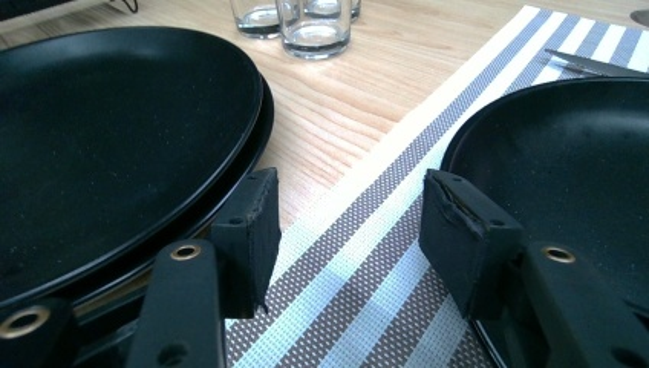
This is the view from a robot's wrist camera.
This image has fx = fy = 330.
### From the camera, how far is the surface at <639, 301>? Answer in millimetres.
111 mm.

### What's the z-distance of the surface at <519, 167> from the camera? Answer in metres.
0.158 m.

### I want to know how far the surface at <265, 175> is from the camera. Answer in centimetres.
10.0 cm.

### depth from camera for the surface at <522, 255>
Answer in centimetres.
6.9 cm.

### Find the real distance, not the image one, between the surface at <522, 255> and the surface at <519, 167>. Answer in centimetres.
10.6 cm.

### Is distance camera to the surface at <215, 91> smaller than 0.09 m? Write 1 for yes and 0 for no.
0

